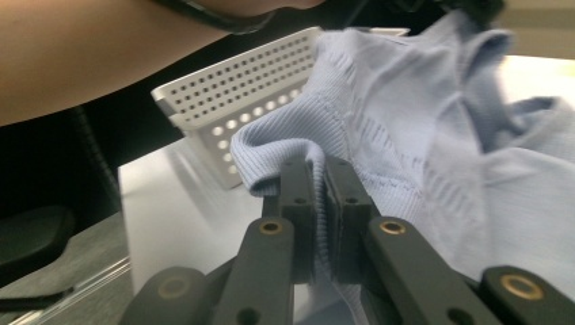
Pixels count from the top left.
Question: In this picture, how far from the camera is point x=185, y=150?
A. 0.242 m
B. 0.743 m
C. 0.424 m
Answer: C. 0.424 m

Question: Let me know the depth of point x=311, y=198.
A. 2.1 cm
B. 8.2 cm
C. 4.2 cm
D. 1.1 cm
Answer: B. 8.2 cm

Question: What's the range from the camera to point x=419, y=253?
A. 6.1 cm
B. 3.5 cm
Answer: A. 6.1 cm

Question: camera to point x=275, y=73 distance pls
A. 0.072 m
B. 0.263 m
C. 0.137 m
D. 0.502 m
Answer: D. 0.502 m

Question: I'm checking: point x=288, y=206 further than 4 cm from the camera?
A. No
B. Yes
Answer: B. Yes

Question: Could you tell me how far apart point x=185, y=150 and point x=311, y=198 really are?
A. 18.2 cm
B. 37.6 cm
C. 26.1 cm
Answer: B. 37.6 cm

